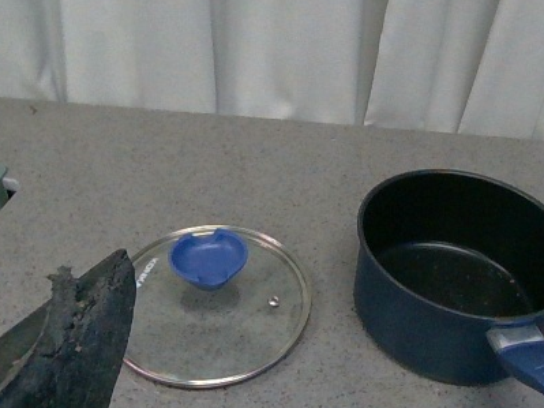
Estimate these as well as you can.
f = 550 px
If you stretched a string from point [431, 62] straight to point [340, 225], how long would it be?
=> Estimated: 251 millimetres.
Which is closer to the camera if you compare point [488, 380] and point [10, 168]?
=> Point [488, 380].
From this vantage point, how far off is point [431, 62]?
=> Close to 646 millimetres.
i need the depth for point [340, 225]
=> 552 millimetres.
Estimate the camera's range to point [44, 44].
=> I'd estimate 713 millimetres.
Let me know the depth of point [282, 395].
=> 400 millimetres, roughly.
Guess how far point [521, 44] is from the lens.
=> It's 612 millimetres away.
